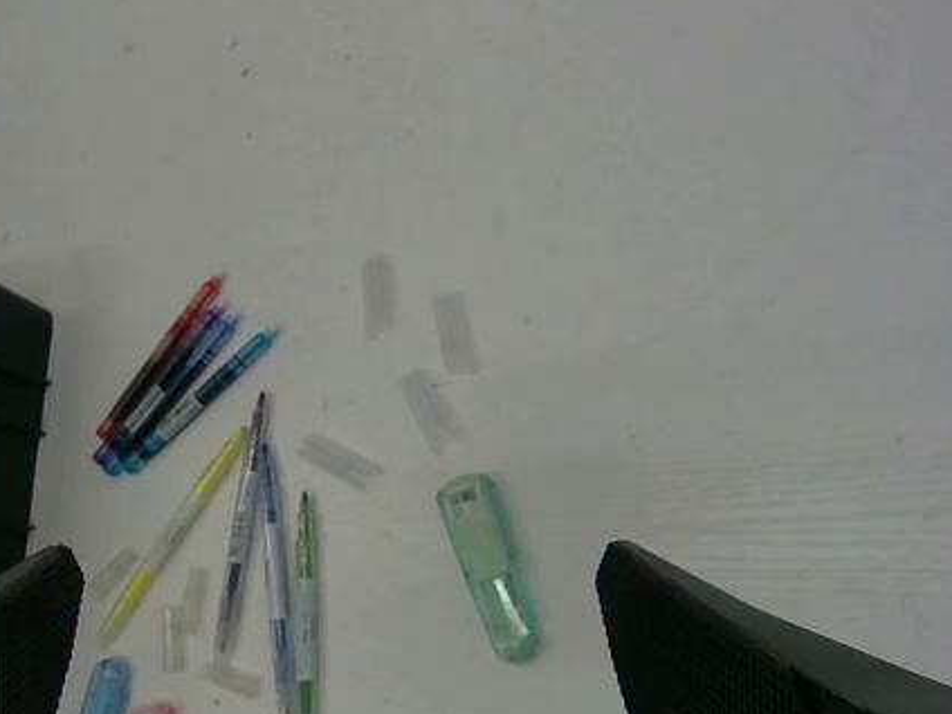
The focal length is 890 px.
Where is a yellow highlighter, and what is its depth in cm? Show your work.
Position in the image: (203, 492)
Opposite edges: (100, 641), (245, 427)
Size in pixels = √((245 − 100)² + (641 − 427)²) = 258 px
Actual size ≈ 14.2 cm
Distance = focal length × actual size ÷ size in pixels = 890 × 14.2 ÷ 258 = 49.0 cm
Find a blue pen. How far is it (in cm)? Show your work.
Position in the image: (252, 351)
Opposite edges: (142, 453), (274, 328)
Size in pixels = √((274 − 142)² + (453 − 328)²) = 182 px
Actual size ≈ 10.3 cm
Distance = focal length × actual size ÷ size in pixels = 890 × 10.3 ÷ 182 = 50.4 cm
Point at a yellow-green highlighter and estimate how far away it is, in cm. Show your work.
Position in the image: (472, 508)
Opposite edges: (461, 476), (522, 661)
Size in pixels = √((522 − 461)² + (661 − 476)²) = 195 px
Actual size ≈ 8.6 cm
Distance = focal length × actual size ÷ size in pixels = 890 × 8.6 ÷ 195 = 39.3 cm
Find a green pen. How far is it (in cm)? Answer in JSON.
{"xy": [308, 593], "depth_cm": 43.5}
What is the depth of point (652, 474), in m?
0.383
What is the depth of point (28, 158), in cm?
61.9
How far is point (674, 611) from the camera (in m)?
0.115
